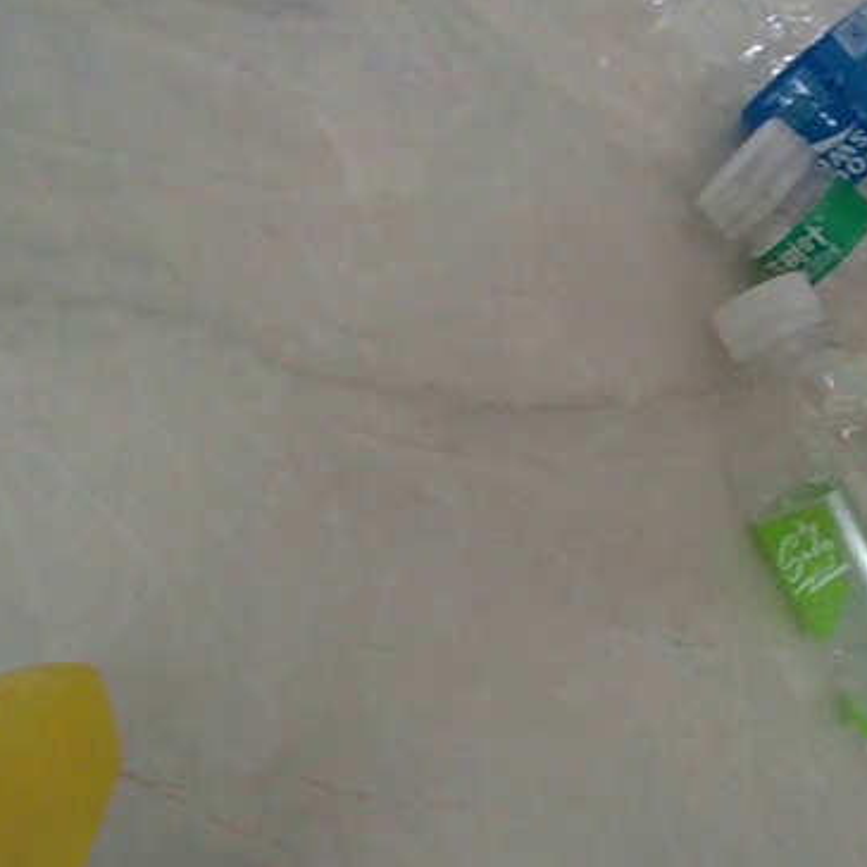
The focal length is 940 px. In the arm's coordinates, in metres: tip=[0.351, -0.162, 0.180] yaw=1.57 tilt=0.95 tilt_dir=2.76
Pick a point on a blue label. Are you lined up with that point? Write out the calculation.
Blue label: pixel (863, 94)
Spot straight below the gripper: (269, 743)
Error right in the image ~ 0.155 m
Error up in the image ~ 0.199 m
Image right, in the arm's axes = (cos(yaw), sin(yaw)) = (cos(1.57), sin(1.57)) = (0.001, 1.000)
Image up, in the arm's axes = (-sin(yaw), cos(yaw)) = (-1.000, 0.001)
Move = error right * image right + error up * image up = 0.155 * (0.001, 1.000) + 0.199 * (-1.000, 0.001) = (-0.199, 0.155) m
Target = tip + move = (0.351, -0.162) + (-0.199, 0.155) = (0.152, -0.007) m
Length of the move = sqrt((-0.199)**2 + 0.155**2) = 0.252 m
Lined up (within 0.02 m)? 0.252 >= 0.02, so no
